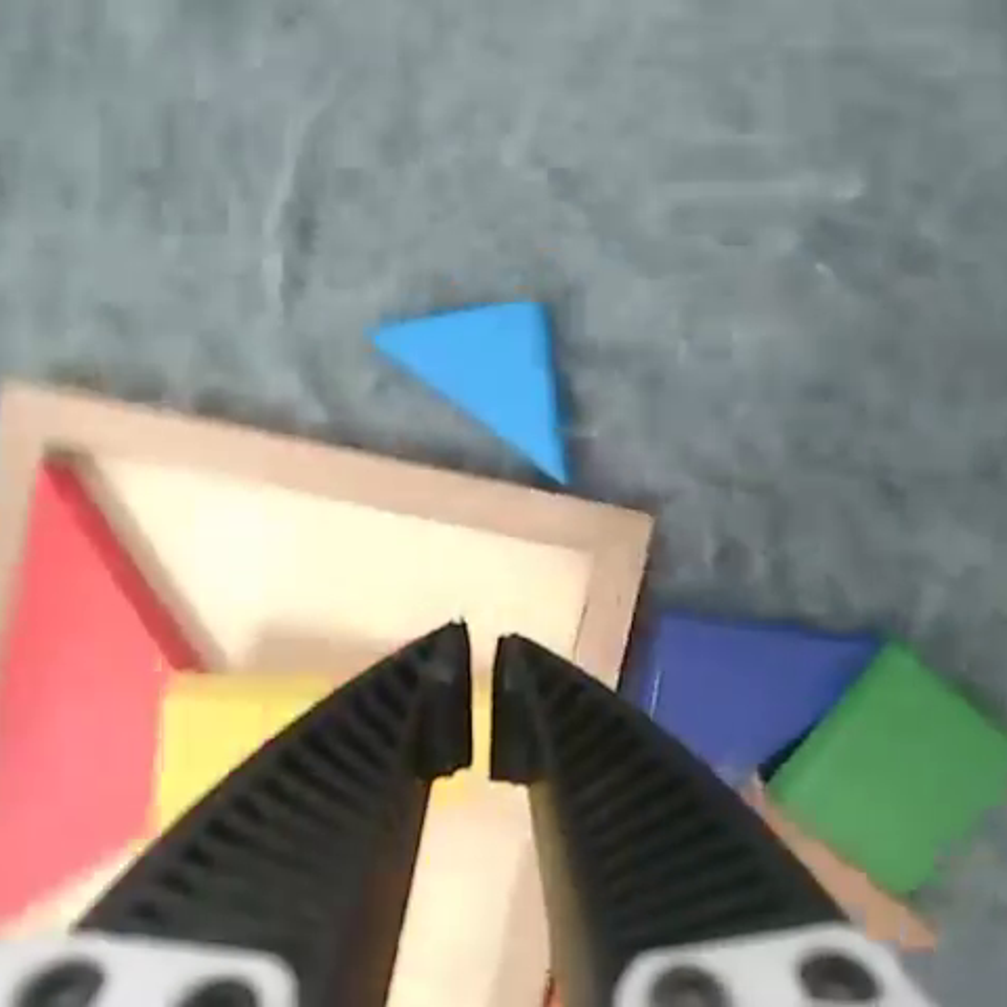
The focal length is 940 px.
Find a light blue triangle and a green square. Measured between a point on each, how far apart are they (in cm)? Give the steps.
Light blue triangle: pixel (485, 368), depth ≈ 17.6 cm
Green square: pixel (894, 766), depth ≈ 17.3 cm
Difference across the image ≈ 10.5 cm
Depth difference = 17.6 − 17.3 = 0.3 cm
Straight-line distance = √(difference across the image² + depth difference²) = √(10.5² + 0.3²) = 10.5 cm
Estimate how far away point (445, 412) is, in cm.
18.5
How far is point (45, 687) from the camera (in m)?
0.18
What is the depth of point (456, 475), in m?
0.18
